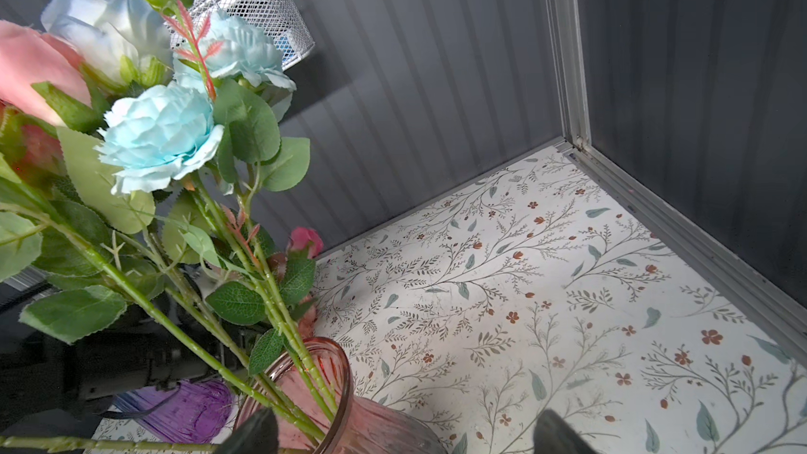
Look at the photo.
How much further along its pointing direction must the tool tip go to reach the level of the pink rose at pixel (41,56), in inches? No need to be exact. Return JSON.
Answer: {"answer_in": 6}
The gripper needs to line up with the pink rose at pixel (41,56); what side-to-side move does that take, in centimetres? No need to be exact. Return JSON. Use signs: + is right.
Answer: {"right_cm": -21}
